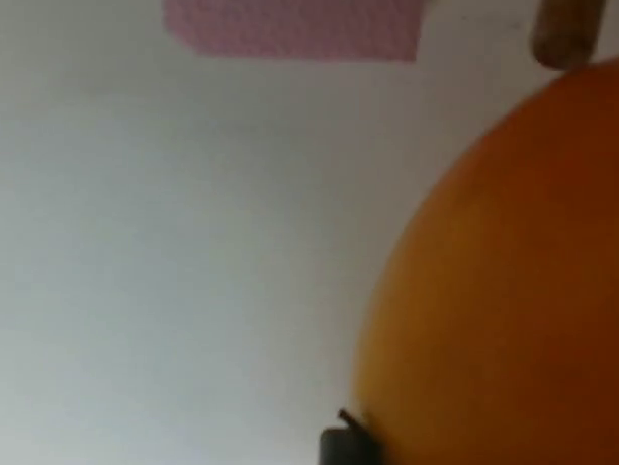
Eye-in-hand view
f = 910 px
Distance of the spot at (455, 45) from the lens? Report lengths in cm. 16.7 cm
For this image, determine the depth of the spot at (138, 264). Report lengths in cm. 17.4 cm
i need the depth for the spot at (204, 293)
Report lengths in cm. 17.6 cm
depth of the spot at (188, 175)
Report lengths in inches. 6.7 in
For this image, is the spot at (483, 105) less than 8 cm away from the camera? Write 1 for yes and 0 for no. 0
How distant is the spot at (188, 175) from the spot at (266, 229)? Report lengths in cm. 1.8 cm
